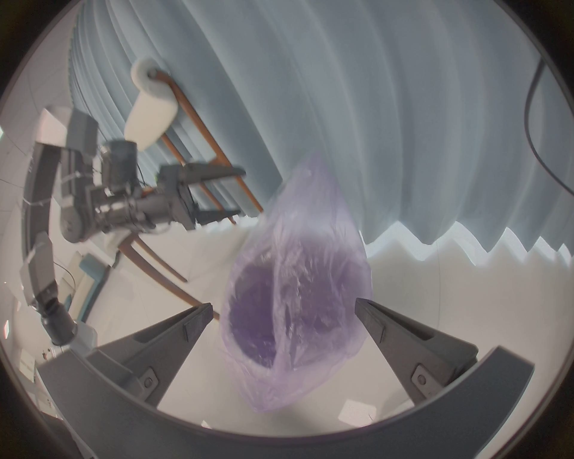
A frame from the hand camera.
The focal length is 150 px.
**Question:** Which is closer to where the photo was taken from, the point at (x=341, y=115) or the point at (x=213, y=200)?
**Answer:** the point at (x=341, y=115)

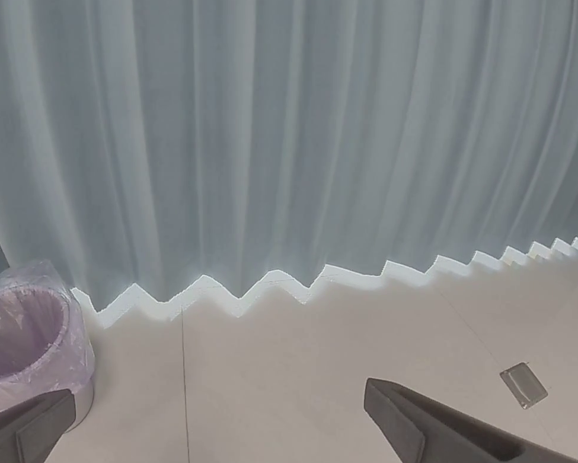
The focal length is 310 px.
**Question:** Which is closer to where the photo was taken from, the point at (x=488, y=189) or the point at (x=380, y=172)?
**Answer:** the point at (x=380, y=172)

